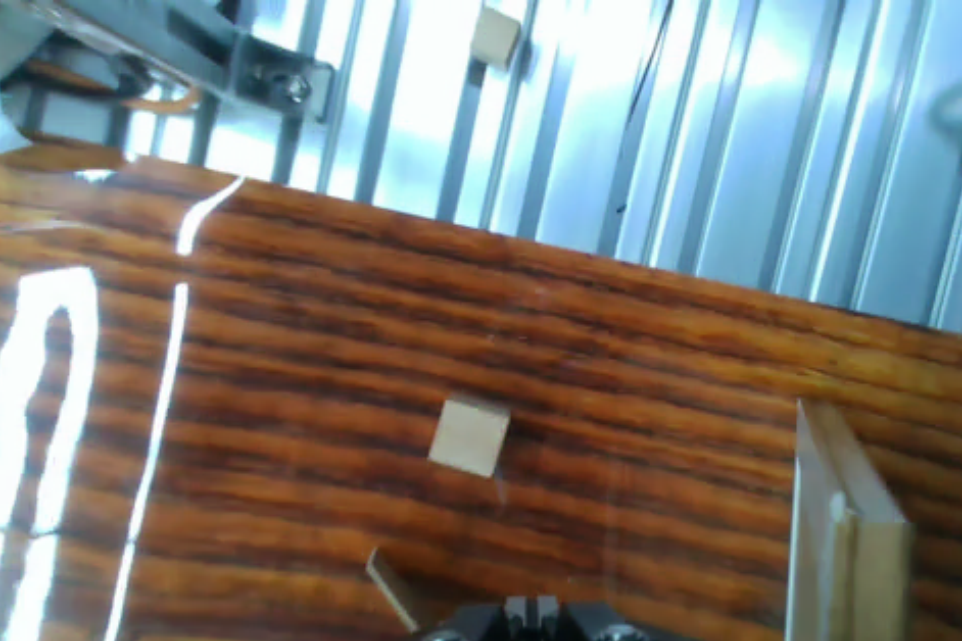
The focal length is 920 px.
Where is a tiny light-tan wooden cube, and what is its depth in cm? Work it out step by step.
Pixel: (472, 419)
Edge pixels: (437, 425), (501, 444)
Apparent size = √((501 - 437)² + (444 - 425)²) = 67 px
Real size ≈ 3.1 cm
Depth = focal length · real size / apparent size = 920 · 3.1 / 67 = 42.6 cm
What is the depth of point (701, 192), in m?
0.446
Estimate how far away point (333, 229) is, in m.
0.443
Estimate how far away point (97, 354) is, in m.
0.445
